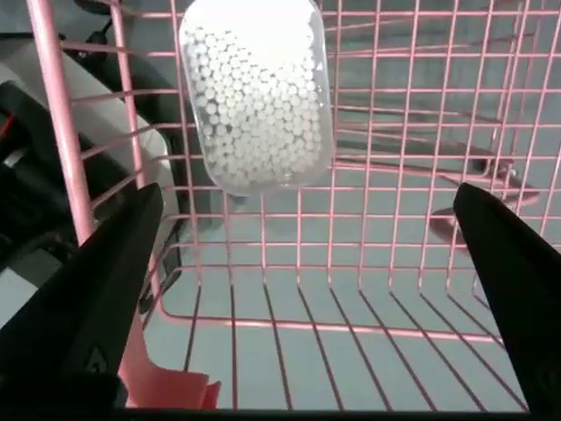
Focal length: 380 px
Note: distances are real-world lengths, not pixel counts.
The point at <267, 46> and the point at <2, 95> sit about 63.9 cm from each other.
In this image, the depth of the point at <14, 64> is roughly 59.3 cm.
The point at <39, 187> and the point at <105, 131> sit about 18.7 cm from each other.
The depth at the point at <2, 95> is 64.0 cm.
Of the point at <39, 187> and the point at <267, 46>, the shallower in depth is the point at <267, 46>.
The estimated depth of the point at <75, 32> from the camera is 77.0 cm.
